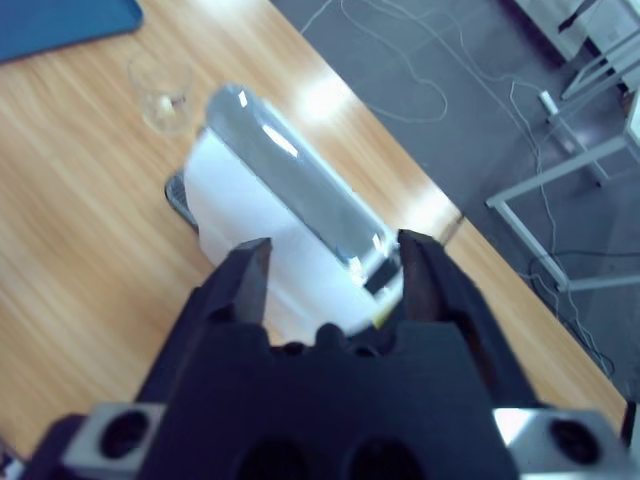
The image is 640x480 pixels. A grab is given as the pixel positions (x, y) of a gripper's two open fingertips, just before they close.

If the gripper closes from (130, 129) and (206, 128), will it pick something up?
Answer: No

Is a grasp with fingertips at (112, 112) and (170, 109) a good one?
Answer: No

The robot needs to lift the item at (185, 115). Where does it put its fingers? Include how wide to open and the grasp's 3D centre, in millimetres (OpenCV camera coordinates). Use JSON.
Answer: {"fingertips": [[136, 103], [196, 106]], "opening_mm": 72, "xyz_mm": [-213, -197, 391]}

